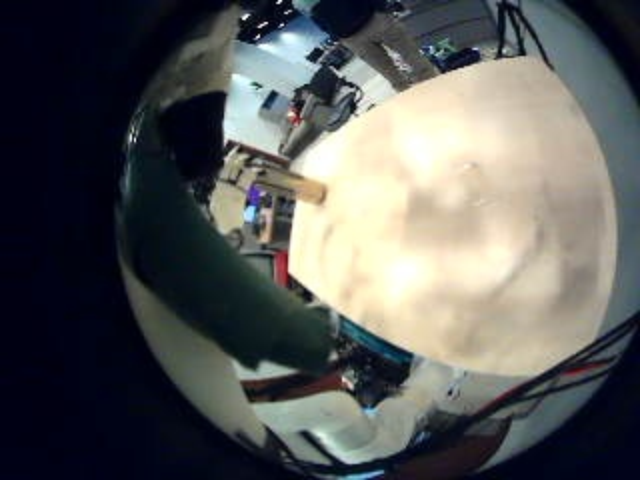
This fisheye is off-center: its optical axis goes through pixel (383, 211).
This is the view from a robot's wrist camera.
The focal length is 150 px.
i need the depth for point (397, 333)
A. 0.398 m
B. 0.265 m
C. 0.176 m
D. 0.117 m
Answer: B
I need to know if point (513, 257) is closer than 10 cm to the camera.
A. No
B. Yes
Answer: A
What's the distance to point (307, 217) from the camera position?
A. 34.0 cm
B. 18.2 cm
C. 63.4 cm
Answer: C
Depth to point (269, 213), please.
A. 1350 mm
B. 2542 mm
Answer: A
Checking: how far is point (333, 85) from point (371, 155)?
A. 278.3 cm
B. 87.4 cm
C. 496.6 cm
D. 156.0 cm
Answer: D
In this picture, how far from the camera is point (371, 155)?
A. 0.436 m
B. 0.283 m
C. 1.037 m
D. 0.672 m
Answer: A
